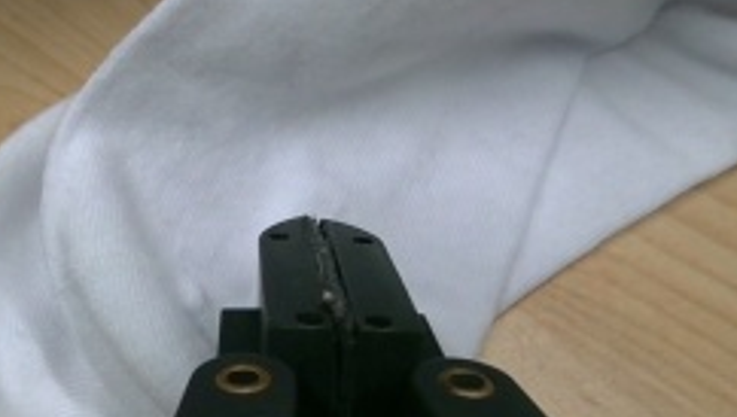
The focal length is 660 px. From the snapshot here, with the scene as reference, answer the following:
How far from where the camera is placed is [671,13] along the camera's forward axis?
0.561 feet

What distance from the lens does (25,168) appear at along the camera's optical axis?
0.345 feet

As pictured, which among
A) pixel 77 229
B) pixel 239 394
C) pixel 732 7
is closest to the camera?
pixel 239 394

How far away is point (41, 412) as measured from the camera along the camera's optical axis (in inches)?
3.38

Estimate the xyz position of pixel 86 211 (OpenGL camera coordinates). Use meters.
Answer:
(-0.044, 0.000, -0.097)

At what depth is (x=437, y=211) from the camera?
0.383 ft

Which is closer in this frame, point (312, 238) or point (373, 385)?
point (373, 385)

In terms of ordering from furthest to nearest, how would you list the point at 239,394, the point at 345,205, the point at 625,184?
the point at 625,184, the point at 345,205, the point at 239,394

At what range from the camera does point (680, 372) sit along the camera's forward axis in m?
0.122

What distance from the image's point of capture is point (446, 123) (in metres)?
0.130

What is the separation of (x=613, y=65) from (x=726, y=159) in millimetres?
32

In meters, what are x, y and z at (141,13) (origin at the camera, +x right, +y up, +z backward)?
(-0.058, 0.050, -0.166)

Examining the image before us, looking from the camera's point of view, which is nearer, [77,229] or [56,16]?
[77,229]

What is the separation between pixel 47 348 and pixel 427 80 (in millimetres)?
86

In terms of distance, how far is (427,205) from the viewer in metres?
0.118

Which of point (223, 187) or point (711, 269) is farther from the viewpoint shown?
point (711, 269)

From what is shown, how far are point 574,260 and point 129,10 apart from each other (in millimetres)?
121

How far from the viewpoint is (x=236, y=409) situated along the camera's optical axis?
0.064m

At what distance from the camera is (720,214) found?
5.66 inches

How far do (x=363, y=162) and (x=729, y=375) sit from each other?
0.238 feet

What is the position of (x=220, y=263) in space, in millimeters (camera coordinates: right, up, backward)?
(-24, -9, -105)

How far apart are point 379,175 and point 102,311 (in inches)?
2.11
